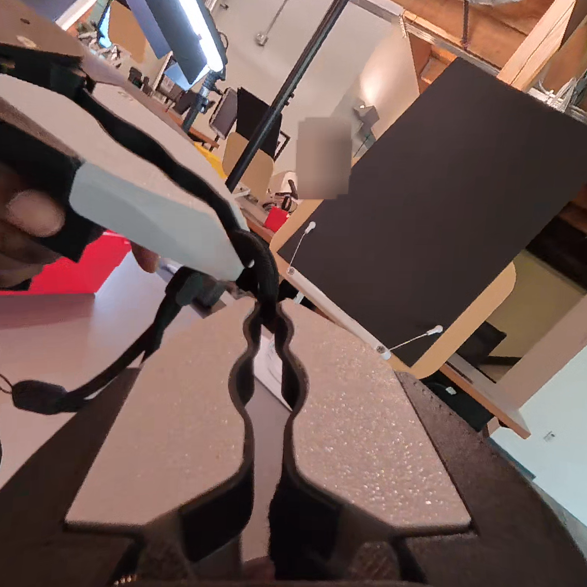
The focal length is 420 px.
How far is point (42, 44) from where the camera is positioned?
152 mm

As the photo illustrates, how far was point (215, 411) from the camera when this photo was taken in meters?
0.081

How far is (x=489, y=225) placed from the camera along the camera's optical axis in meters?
0.650

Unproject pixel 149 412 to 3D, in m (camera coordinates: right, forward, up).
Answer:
(-0.029, 0.080, -0.025)

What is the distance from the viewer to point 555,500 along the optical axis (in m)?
4.219

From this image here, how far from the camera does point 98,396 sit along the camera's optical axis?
0.273ft

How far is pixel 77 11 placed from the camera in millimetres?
1005

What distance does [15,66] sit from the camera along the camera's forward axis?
0.138 metres

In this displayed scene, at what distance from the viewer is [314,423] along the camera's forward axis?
80 mm

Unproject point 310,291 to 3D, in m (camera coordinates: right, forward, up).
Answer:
(0.022, 0.675, -0.006)

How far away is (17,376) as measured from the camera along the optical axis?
355 mm

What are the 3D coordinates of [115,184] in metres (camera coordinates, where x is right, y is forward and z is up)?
(-0.052, 0.121, 0.030)
